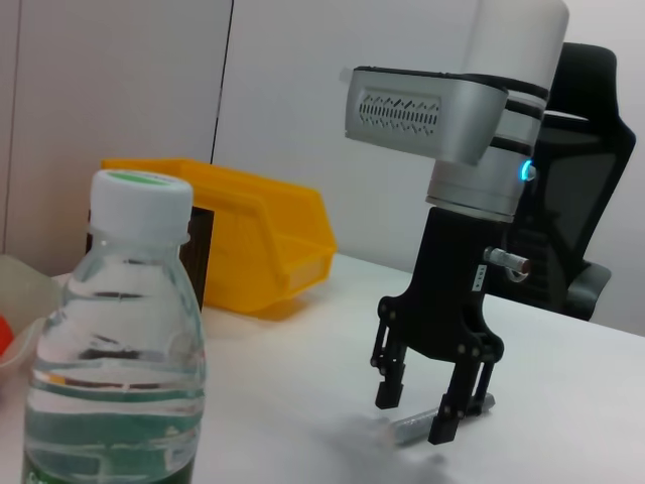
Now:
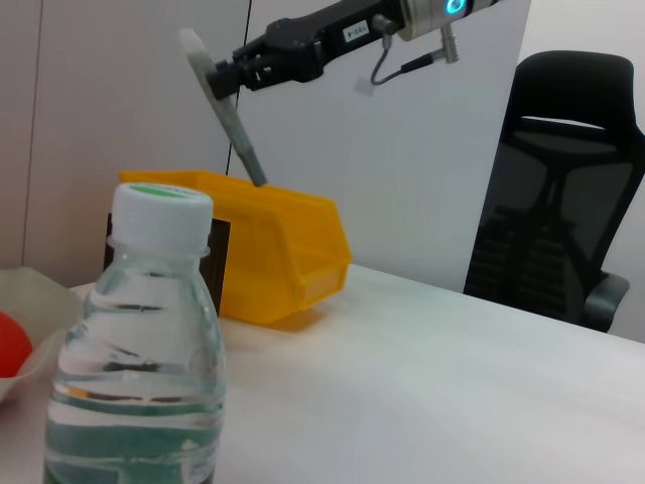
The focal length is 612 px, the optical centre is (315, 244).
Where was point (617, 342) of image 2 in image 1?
[597, 330]
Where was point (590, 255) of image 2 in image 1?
[572, 245]
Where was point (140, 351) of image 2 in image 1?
[119, 338]
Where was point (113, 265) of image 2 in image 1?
[92, 252]
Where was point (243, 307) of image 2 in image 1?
[227, 295]
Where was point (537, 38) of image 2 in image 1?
hidden
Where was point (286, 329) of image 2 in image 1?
[270, 317]
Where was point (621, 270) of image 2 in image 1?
[603, 260]
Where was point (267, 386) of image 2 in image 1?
[251, 374]
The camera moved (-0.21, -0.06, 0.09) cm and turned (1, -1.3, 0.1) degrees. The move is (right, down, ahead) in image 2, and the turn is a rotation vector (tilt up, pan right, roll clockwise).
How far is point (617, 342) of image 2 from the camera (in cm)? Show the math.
Match in image 1: (597, 330)
Lens distortion: small
Without the rotation = (597, 330) rotated by (-1, 1.3, -0.1) degrees = (615, 341)
Parallax in x = 615 - 617 = -2 px, too small to triangulate
Depth by eye ≈ 74.9 cm
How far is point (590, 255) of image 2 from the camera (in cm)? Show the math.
Match in image 1: (572, 245)
Lens distortion: small
Without the rotation = (572, 245) rotated by (-1, 1.3, -0.1) degrees = (589, 255)
Parallax in x = 589 - 590 = -1 px, too small to triangulate
Depth by eye ≈ 161.8 cm
